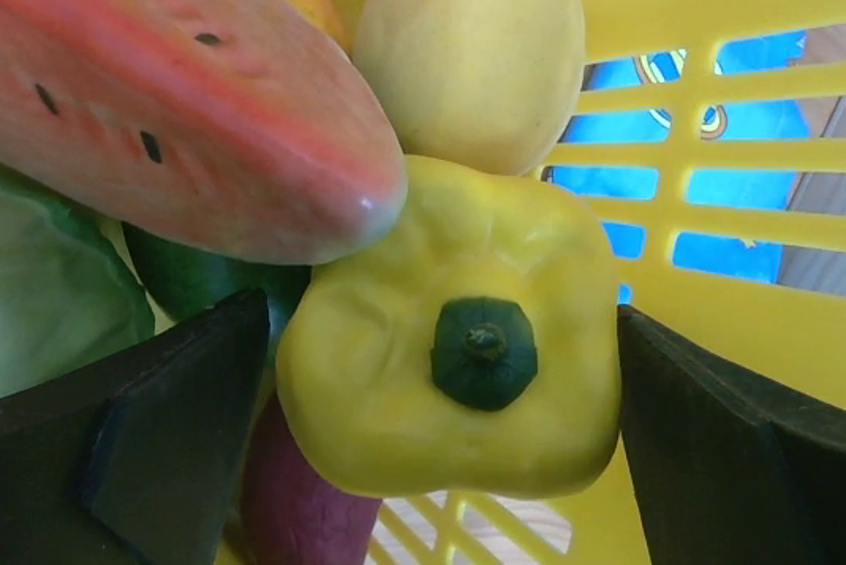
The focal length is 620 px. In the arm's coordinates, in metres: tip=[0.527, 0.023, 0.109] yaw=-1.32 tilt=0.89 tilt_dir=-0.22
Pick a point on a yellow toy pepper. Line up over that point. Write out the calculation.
Yellow toy pepper: pixel (446, 361)
Where the gripper would land: (433, 308)
Error right in the picture ~ -0.016 m (measured in the arm's xy plane; from this camera angle, the point appears right of the landing spot)
Error up in the picture ~ 0.000 m
Picture right, in the arm's axes = (cos(yaw), sin(yaw)) = (cos(-1.32), sin(-1.32)) = (0.248, -0.969)
Picture up, in the arm's axes = (-sin(yaw), cos(yaw)) = (0.969, 0.248)
Move = error right * picture right + error up * picture up = -0.016 * (0.248, -0.969) + 0.000 * (0.969, 0.248) = (-0.004, 0.016) m
New position = tip + move = (0.527, 0.023) + (-0.004, 0.016) = (0.523, 0.039) m
Length of the move = sqrt((-0.004)**2 + 0.016**2) = 0.016 m
Lined up to begin with (within 0.02 m)? 0.016 < 0.02, so yes
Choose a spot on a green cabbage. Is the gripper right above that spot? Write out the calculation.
Green cabbage: pixel (32, 296)
Where the gripper would land: (433, 308)
Error right in the picture ~ -0.083 m
Error up in the picture ~ 0.007 m
Picture right, in the arm's axes = (cos(yaw), sin(yaw)) = (cos(-1.32), sin(-1.32)) = (0.248, -0.969)
Picture up, in the arm's axes = (-sin(yaw), cos(yaw)) = (0.969, 0.248)
Move = error right * picture right + error up * picture up = -0.083 * (0.248, -0.969) + 0.007 * (0.969, 0.248) = (-0.014, 0.082) m
New position = tip + move = (0.527, 0.023) + (-0.014, 0.082) = (0.513, 0.105) m
Length of the move = sqrt((-0.014)**2 + 0.082**2) = 0.083 m
Lined up (within 0.02 m)? 0.083 >= 0.02, so no
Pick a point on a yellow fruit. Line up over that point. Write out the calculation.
Yellow fruit: pixel (470, 27)
Where the gripper would land: (433, 308)
Error right in the picture ~ 0.003 m
Error up in the picture ~ 0.064 m
Picture right, in the arm's axes = (cos(yaw), sin(yaw)) = (cos(-1.32), sin(-1.32)) = (0.248, -0.969)
Picture up, in the arm's axes = (-sin(yaw), cos(yaw)) = (0.969, 0.248)
Move = error right * picture right + error up * picture up = 0.003 * (0.248, -0.969) + 0.064 * (0.969, 0.248) = (0.063, 0.013) m
New position = tip + move = (0.527, 0.023) + (0.063, 0.013) = (0.590, 0.036) m
Length of the move = sqrt(0.063**2 + 0.013**2) = 0.064 m
Lined up to begin with (within 0.02 m)? 0.064 >= 0.02, so no
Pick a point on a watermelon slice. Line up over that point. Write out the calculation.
Watermelon slice: pixel (113, 59)
Where the gripper would land: (433, 308)
Error right in the picture ~ -0.069 m
Error up in the picture ~ 0.046 m
Picture right, in the arm's axes = (cos(yaw), sin(yaw)) = (cos(-1.32), sin(-1.32)) = (0.248, -0.969)
Picture up, in the arm's axes = (-sin(yaw), cos(yaw)) = (0.969, 0.248)
Move = error right * picture right + error up * picture up = -0.069 * (0.248, -0.969) + 0.046 * (0.969, 0.248) = (0.027, 0.078) m
New position = tip + move = (0.527, 0.023) + (0.027, 0.078) = (0.554, 0.101) m
Length of the move = sqrt(0.027**2 + 0.078**2) = 0.083 m
Lined up to begin with (within 0.02 m)? 0.083 >= 0.02, so no
